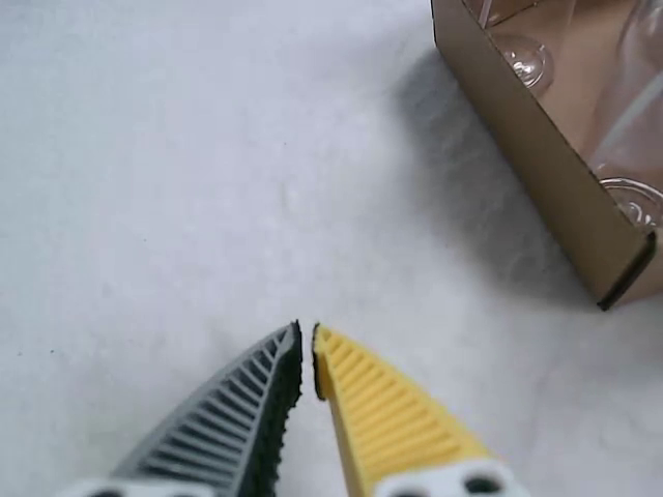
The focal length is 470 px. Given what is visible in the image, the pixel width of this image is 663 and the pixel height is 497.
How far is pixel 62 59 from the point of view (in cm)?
30.2

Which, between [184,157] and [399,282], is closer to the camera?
[399,282]

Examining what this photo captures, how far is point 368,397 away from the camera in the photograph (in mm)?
102

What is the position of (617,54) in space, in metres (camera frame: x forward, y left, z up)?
(0.207, -0.126, 0.086)

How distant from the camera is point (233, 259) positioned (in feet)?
0.69

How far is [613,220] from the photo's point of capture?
131 millimetres

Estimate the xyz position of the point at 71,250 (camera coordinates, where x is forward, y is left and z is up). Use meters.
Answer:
(0.232, 0.130, -0.001)

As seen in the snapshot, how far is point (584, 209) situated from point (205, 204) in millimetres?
162

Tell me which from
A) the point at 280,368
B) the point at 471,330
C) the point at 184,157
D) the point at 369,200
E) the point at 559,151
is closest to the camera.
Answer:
the point at 280,368

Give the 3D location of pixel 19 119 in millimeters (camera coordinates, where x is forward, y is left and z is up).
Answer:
(285, 192, 79)

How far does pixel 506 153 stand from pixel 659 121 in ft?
0.20

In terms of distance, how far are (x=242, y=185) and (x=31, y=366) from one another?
125mm

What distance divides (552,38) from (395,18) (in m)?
0.08

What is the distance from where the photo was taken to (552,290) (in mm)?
176

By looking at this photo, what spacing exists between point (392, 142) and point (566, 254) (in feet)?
0.29

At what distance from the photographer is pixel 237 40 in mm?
275

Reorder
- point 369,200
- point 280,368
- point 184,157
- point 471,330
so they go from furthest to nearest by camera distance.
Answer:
point 184,157 > point 369,200 > point 471,330 > point 280,368

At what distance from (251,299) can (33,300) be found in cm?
11.1

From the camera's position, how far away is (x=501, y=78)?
0.562 ft

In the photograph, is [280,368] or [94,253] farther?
[94,253]

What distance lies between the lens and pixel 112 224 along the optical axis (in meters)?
0.23

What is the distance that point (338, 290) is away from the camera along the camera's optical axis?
0.20 metres

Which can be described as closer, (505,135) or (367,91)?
(505,135)
